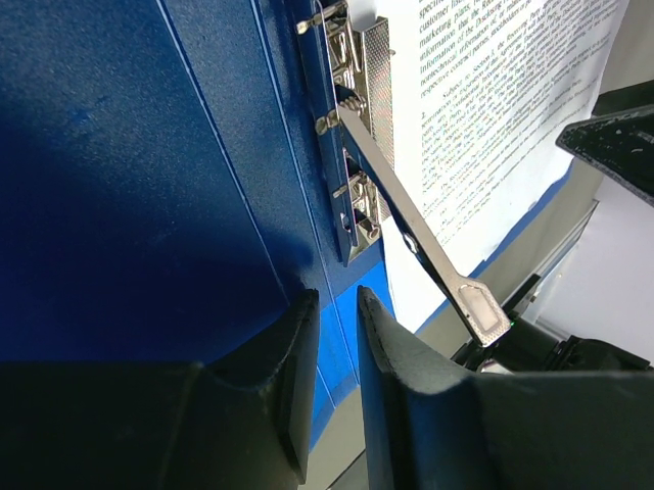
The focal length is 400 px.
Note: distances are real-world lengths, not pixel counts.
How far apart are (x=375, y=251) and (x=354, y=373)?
88 mm

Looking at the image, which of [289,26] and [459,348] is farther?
[459,348]

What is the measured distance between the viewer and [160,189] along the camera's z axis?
0.265ft

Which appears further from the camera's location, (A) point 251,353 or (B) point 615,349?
(B) point 615,349

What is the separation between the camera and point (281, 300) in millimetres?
133

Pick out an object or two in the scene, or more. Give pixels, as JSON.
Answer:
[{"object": "ring mechanism", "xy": [353, 204]}]

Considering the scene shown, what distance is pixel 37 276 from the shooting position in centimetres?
7.1

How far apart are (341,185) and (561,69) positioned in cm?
16.6

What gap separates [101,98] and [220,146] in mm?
26

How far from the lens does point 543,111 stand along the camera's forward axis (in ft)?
0.724

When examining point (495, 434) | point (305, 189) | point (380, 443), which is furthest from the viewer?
point (305, 189)

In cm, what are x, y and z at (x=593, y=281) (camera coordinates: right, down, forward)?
(46.3, 6.3, 70.1)

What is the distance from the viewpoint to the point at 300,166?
110 millimetres

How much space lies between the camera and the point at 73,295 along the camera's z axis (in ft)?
0.255

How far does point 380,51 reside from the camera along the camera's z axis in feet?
0.337

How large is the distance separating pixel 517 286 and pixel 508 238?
220 mm

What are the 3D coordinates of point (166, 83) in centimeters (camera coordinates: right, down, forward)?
(-3.0, -2.9, 7.2)

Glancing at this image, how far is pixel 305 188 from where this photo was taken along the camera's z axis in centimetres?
11.5
